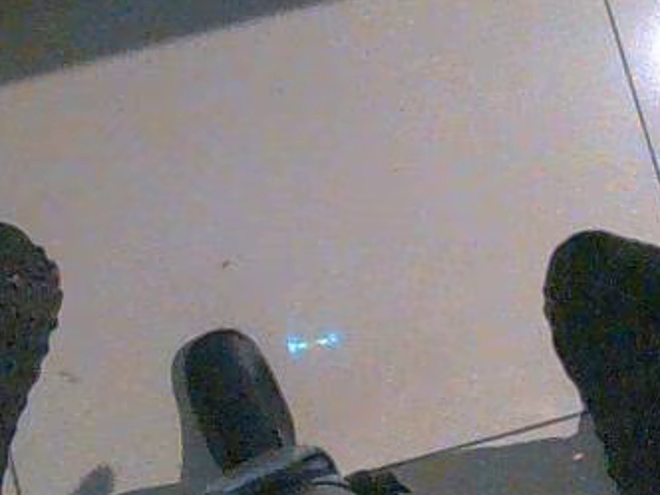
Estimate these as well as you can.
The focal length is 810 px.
**Question:** Estimate the distance from the camera to the spot at pixel (130, 368).
(A) 73.6 inches
(B) 42.9 inches
(C) 25.0 inches
**Answer:** C

**Question:** Give the depth of the spot at pixel (10, 64) relative to the camera.
(A) 41.6 inches
(B) 24.7 inches
**Answer:** B

**Question:** Along the viewing direction, how far away is the spot at pixel (241, 106)?
(A) 53.7 inches
(B) 5.8 inches
(C) 12.2 inches
(D) 25.6 inches
**Answer:** D

**Question:** Can you tell how far the spot at pixel (348, 72) is from the camera?
(A) 9.5 inches
(B) 26.0 inches
(C) 15.7 inches
**Answer:** B

**Question:** What depth would a depth sensor at the camera report for the spot at pixel (315, 404)?
(A) 25.6 inches
(B) 9.4 inches
(C) 15.5 inches
**Answer:** A

**Question:** Depth to the spot at pixel (203, 227), please.
(A) 25.4 inches
(B) 11.8 inches
**Answer:** A

**Question:** Where along the depth axis is the spot at pixel (482, 64), counting from the camera?
(A) 26.5 inches
(B) 40.6 inches
**Answer:** A

